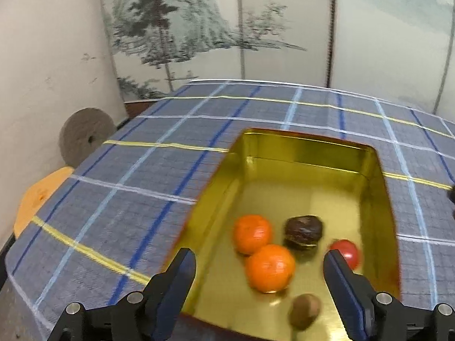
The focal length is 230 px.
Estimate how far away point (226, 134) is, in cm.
37.6
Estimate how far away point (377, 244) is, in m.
0.21
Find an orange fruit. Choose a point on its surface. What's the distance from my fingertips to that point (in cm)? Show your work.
Where the fingertips would meet: pixel (257, 250), depth: about 13.1 cm
Orange fruit: pixel (271, 267), depth: about 17.0 cm
Forward = object depth - fingertip depth = 17.0 - 13.1 = 3.9 cm
Right of the fingertips: about 1.1 cm
Down from the fingertips: about 2.4 cm
Straight-line distance = sqrt(forward^2 + right^2 + down^2) = sqrt(3.9^2 + 1.1^2 + 2.4^2) = 4.7 cm
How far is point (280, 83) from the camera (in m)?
0.57
